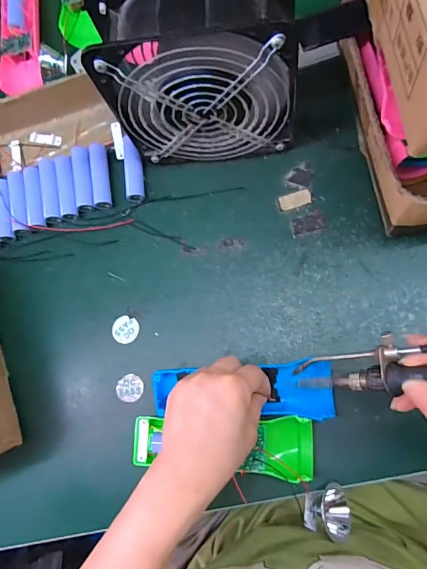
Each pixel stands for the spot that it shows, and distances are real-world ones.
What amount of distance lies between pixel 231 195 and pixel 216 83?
113mm

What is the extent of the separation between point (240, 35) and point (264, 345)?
0.780 ft

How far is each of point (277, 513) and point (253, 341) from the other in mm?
180

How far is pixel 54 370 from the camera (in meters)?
0.408

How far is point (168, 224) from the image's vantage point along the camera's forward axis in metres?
0.414

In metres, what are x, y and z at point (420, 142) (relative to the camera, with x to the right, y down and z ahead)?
(0.116, -0.079, 0.231)

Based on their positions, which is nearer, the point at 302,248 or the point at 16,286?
the point at 302,248

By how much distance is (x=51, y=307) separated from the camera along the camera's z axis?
0.419m

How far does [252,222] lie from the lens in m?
0.395

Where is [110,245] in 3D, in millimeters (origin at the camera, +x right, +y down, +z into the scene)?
(-105, -39, 418)

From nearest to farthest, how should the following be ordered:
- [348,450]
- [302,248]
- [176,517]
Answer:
1. [176,517]
2. [348,450]
3. [302,248]

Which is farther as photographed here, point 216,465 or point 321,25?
point 321,25

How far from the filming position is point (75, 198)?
424mm

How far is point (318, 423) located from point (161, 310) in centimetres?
18.1

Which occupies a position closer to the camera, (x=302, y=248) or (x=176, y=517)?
(x=176, y=517)

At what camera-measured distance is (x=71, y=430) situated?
15.32 inches

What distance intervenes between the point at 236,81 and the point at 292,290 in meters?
0.177

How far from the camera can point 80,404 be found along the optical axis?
0.392 metres

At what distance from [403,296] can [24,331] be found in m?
0.374

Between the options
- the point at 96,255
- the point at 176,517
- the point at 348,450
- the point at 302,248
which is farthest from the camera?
the point at 96,255

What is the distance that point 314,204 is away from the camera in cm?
38.7

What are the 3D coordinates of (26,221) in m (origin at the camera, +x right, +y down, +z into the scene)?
(-0.193, -0.064, 0.429)

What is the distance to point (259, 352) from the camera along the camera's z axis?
1.202 feet
